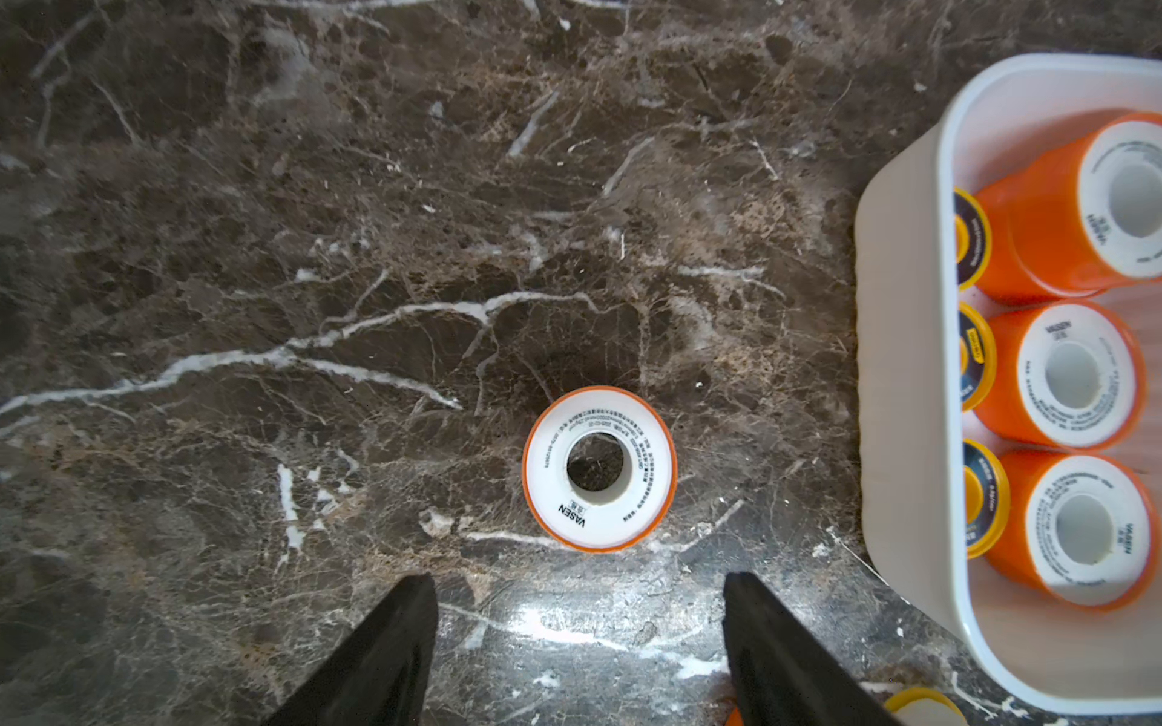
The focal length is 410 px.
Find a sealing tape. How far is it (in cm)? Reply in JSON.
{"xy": [607, 520], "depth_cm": 18.9}
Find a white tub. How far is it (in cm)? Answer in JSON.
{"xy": [1038, 651], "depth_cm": 17.8}
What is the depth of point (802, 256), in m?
0.225
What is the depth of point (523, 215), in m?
0.216
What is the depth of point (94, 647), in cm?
19.2
